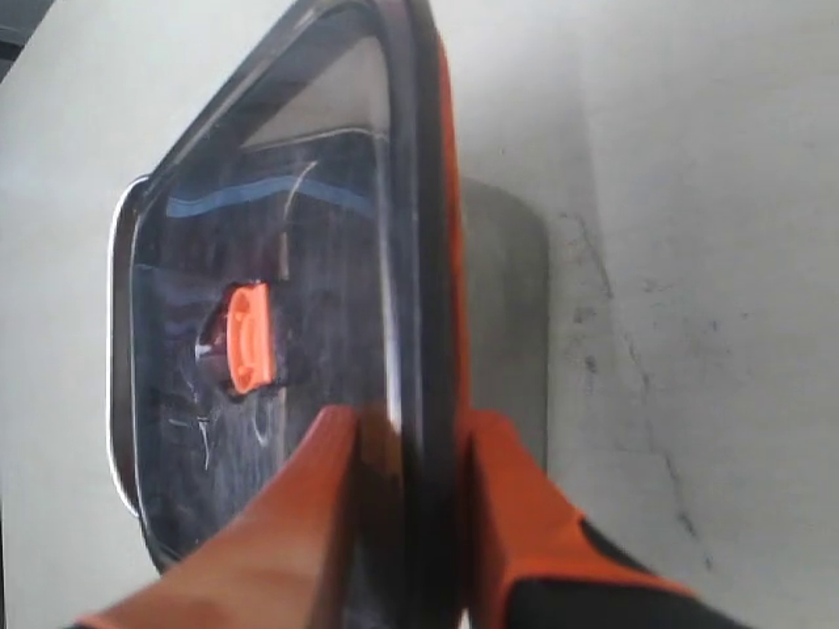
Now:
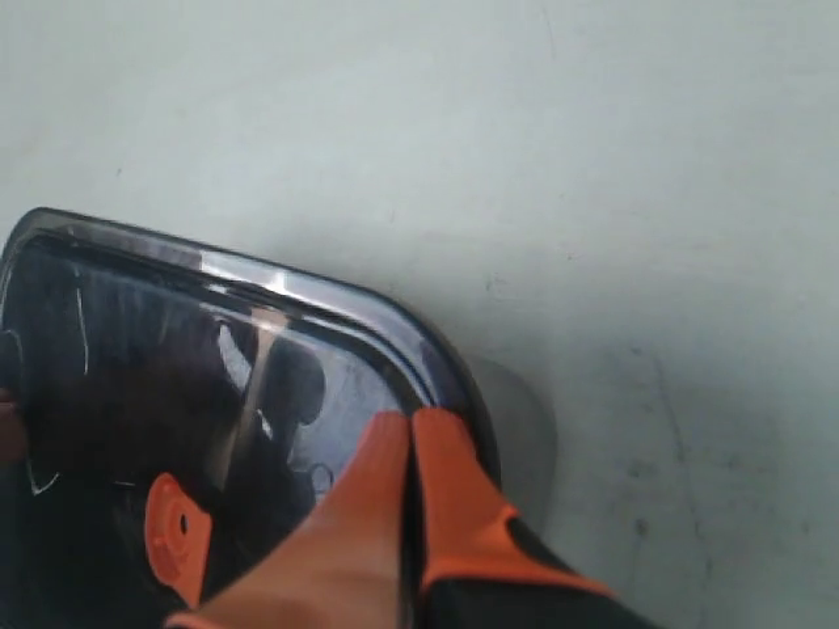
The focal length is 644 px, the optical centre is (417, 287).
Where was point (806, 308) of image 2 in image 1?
[687, 136]
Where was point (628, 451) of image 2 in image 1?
[571, 301]
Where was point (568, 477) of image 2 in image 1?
[530, 337]
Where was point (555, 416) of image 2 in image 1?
[513, 288]
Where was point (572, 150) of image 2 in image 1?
[493, 57]
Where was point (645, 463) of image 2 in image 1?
[585, 307]
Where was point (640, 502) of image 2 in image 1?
[586, 342]
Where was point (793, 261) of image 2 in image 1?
[671, 98]
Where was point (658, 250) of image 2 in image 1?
[568, 122]
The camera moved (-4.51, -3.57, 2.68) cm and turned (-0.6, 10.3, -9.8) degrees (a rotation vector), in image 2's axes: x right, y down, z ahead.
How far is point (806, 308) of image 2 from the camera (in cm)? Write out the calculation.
In image 1: (687, 136)
Lens distortion: small
Without the rotation = (687, 136) rotated by (0.6, -10.3, 9.8) degrees = (581, 174)
Shift in x = 581 - 806 = -225 px
Pixels from centre = 581 - 417 = 164 px
Depth = (focal length · move right - pixels from centre · move ahead) / shift = (644 · (-4.51) - 164 · 2.68) / (-225) = (-2904.44 - 439.52) / (-225) = -3343.96 / (-225) = 14.9 cm
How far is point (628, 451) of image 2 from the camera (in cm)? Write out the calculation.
In image 1: (571, 301)
Lens distortion: small
Without the rotation = (571, 301) rotated by (0.6, -10.3, 9.8) degrees = (449, 310)
Shift in x = 449 - 628 = -179 px
Pixels from centre = 449 - 417 = 32 px
Depth = (focal length · move right - pixels from centre · move ahead) / shift = (644 · (-4.51) - 32 · 2.68) / (-179) = (-2904.44 - 85.76) / (-179) = -2990.2 / (-179) = 16.7 cm
